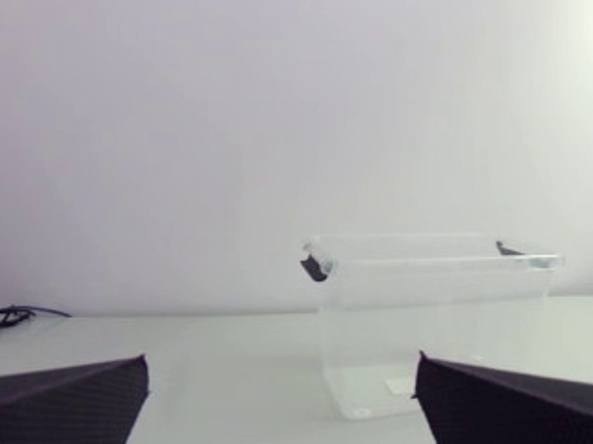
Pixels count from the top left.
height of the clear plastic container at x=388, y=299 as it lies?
I'd say 17.7 cm.
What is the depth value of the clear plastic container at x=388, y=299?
Its depth is about 39.2 cm.
